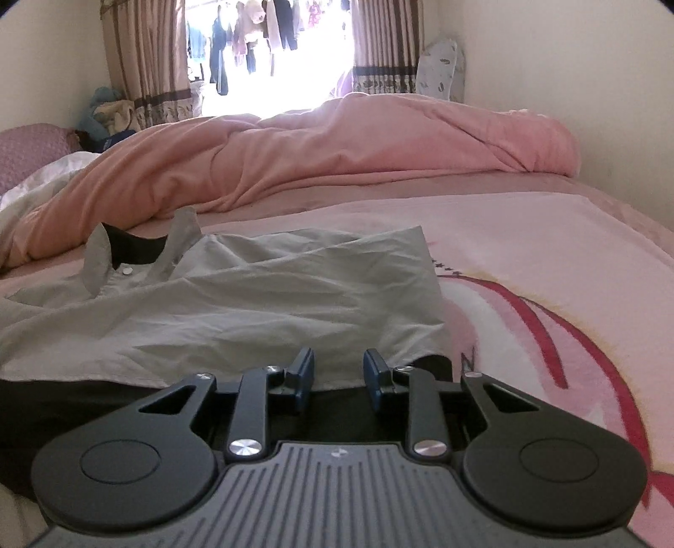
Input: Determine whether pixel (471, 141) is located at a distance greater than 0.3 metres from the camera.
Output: yes
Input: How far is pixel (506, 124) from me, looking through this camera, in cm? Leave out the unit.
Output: 54.4
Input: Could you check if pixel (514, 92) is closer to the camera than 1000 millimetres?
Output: no
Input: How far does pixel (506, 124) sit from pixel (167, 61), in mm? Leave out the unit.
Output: 2099
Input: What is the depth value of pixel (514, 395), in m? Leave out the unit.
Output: 0.071
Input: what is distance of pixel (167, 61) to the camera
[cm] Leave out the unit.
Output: 145.7
